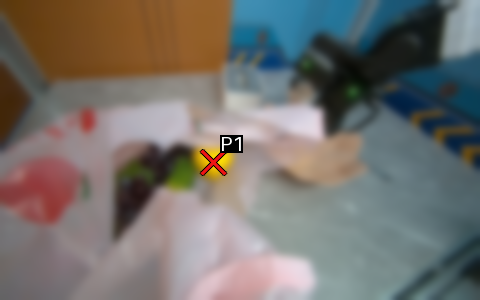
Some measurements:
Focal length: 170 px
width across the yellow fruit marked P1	6.9 cm.
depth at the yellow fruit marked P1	30.6 cm.
